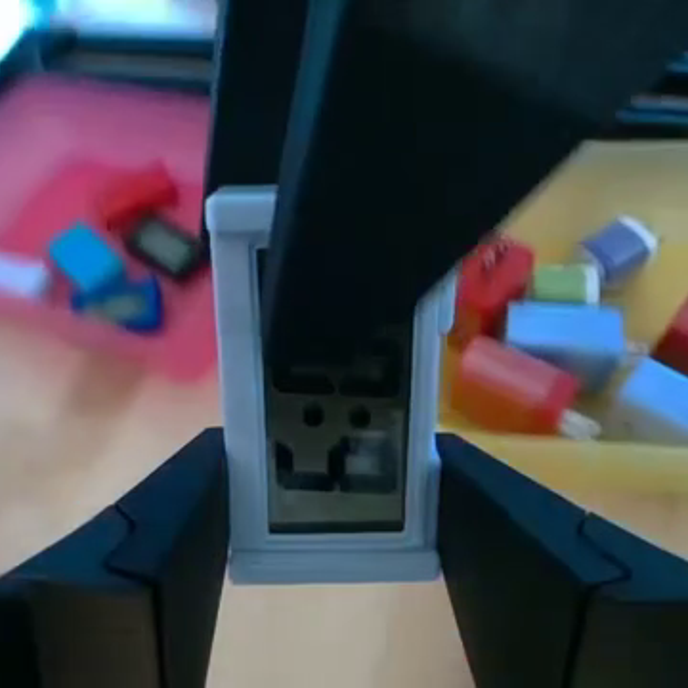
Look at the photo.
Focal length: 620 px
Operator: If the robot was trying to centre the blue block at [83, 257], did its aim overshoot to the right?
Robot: yes
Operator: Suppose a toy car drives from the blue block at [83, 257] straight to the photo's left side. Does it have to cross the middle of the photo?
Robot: no
